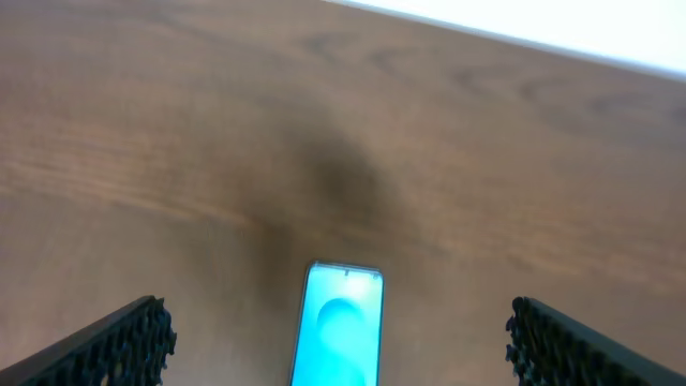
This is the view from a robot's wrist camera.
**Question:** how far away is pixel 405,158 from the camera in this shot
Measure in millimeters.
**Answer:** around 382 mm

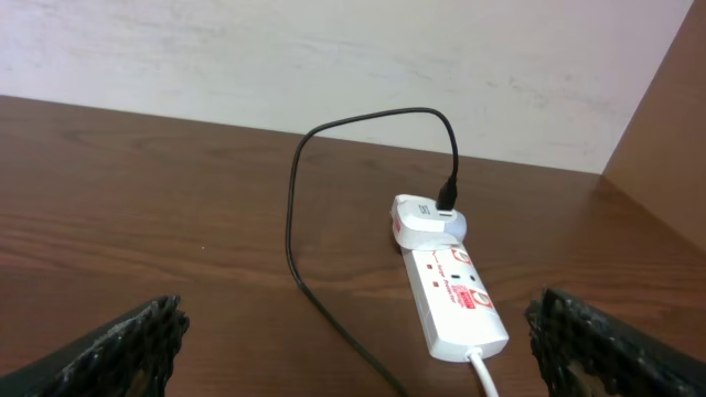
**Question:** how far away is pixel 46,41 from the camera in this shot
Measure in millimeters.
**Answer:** around 516 mm

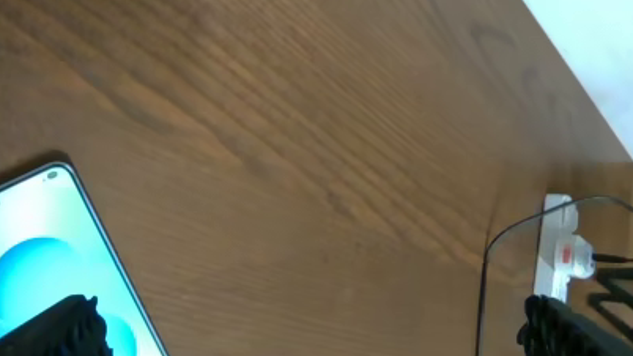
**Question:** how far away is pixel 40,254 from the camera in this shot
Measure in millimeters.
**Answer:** around 235 mm

